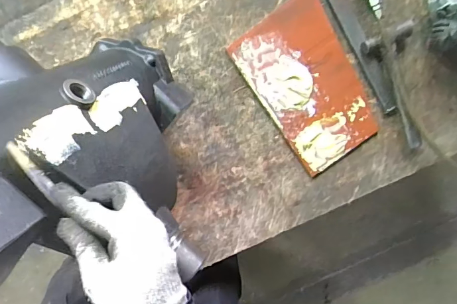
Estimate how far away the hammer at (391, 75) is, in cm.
70.9
